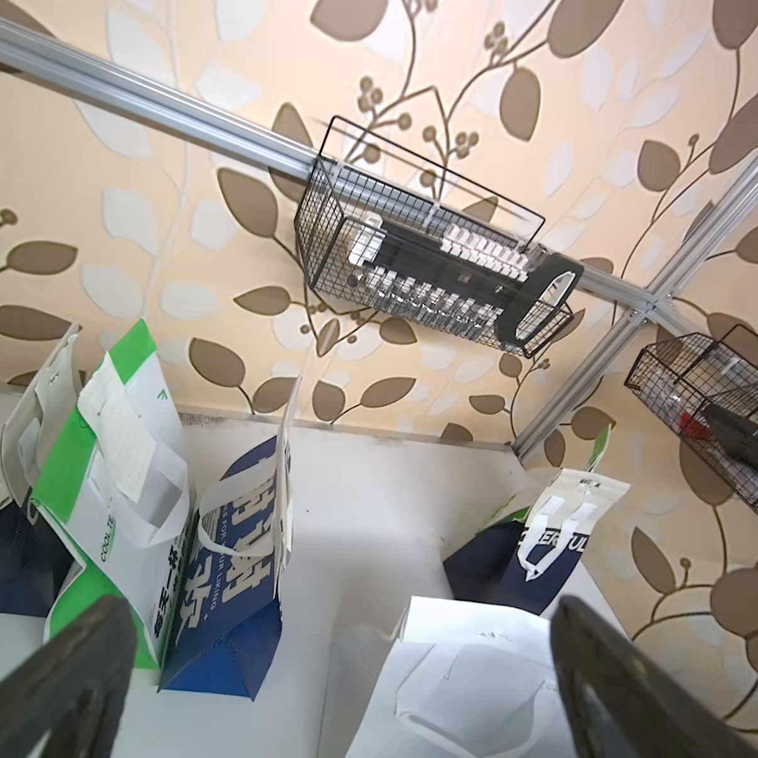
Right now, the green-and-white paper bag at (84, 484) is 29.1 centimeters from the gripper tips.
